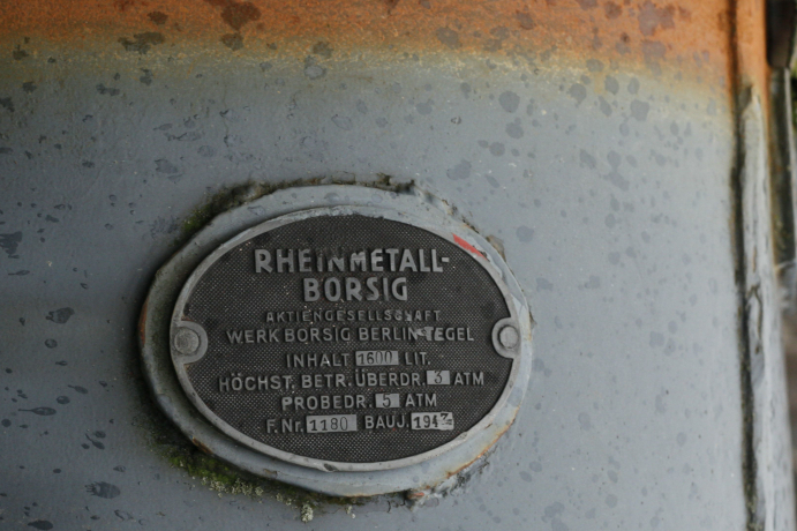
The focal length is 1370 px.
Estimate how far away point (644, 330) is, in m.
0.66
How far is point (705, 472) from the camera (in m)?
0.67
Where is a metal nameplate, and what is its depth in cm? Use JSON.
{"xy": [345, 338], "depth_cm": 60.5}
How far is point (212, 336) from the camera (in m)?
0.59
